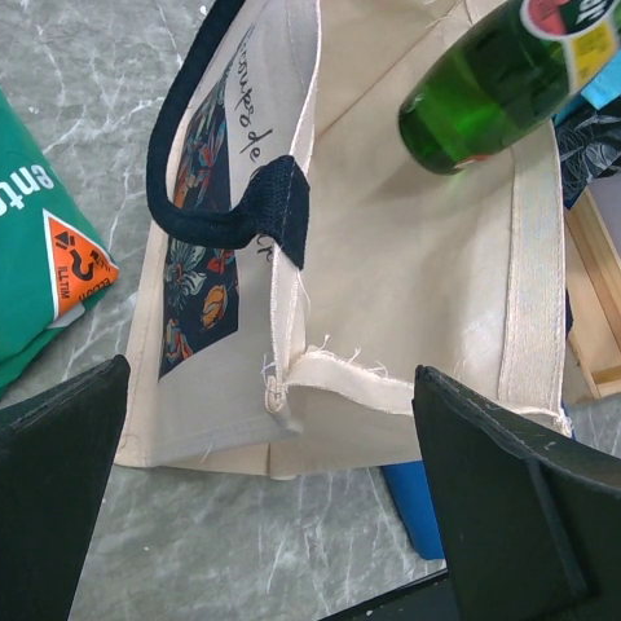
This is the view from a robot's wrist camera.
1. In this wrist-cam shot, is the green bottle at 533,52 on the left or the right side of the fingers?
Right.
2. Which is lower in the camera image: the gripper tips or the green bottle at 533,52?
The gripper tips.
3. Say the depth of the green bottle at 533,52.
25.1 centimeters.
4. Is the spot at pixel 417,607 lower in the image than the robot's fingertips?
Yes.
